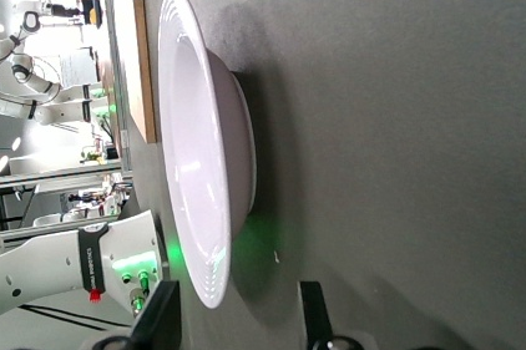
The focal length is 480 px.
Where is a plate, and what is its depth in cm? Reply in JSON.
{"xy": [198, 155], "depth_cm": 39.4}
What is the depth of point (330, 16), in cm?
19.2
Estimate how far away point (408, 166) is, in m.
0.156
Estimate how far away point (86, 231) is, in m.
0.889
